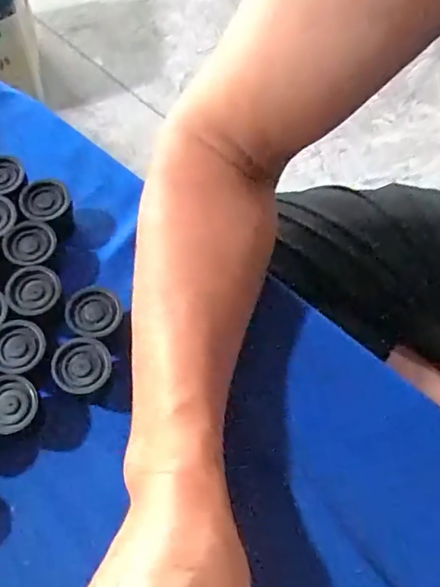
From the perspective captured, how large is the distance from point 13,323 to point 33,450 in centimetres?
8.0

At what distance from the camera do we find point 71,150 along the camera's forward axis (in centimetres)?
40.9

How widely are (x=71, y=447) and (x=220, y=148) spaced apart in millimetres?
201

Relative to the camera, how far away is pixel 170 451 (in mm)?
250

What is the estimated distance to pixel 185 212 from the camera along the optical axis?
30.5cm

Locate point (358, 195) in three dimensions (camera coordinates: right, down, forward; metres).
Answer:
(0.126, -0.089, 0.544)

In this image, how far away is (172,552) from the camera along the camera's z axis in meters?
0.212

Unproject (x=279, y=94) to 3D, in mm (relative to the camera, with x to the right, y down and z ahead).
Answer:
(26, -99, 286)

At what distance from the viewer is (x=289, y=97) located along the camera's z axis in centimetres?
28.5

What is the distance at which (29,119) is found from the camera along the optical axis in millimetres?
427

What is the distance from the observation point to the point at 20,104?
1.435ft

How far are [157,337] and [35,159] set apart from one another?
0.207 meters

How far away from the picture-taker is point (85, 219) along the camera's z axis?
0.385 m

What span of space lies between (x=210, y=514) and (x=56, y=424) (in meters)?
0.126

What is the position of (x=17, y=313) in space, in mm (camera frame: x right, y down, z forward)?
(-130, 14, 308)

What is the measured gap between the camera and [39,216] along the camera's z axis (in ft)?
1.124

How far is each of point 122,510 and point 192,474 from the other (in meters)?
0.081
